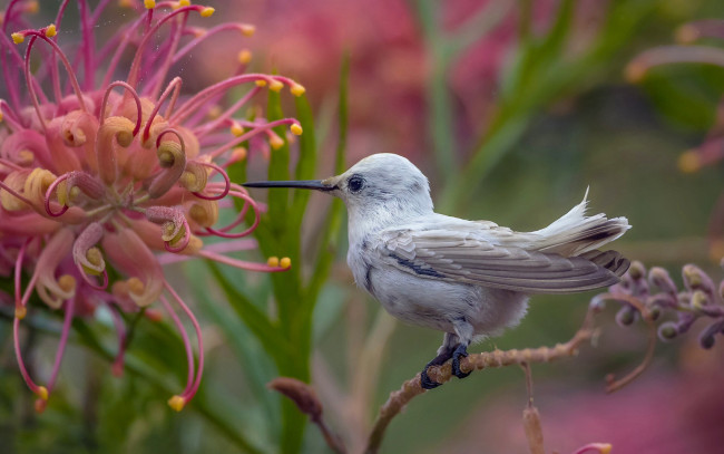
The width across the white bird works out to 0.042 meters.
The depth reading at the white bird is 0.341 meters.
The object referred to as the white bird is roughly 0.092 meters long.
